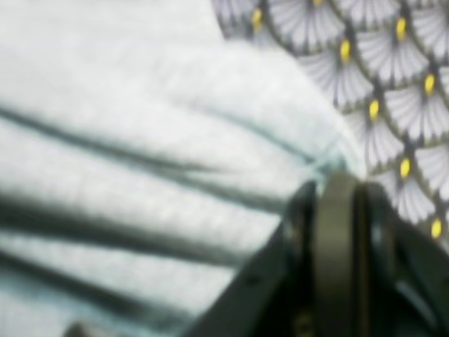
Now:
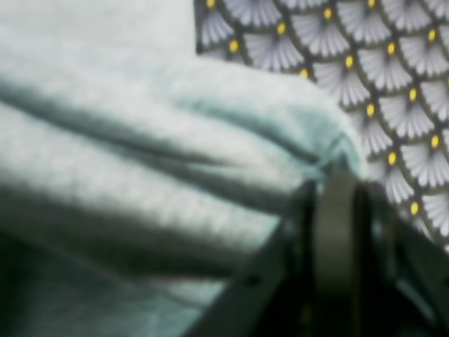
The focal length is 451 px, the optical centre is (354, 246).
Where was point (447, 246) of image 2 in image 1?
out of view
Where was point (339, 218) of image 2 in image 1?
on the gripper
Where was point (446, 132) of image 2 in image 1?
out of view
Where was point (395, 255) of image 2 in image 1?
on the gripper
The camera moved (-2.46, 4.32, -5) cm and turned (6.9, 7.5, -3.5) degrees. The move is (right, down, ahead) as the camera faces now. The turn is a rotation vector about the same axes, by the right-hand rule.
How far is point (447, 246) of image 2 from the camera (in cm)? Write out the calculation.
Match in image 1: out of view, so can't triangulate
Estimated depth ≈ 24.0 cm
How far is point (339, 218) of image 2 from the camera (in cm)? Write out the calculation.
Match in image 1: it moves with the camera, so can't triangulate
Estimated depth ≈ 9.4 cm
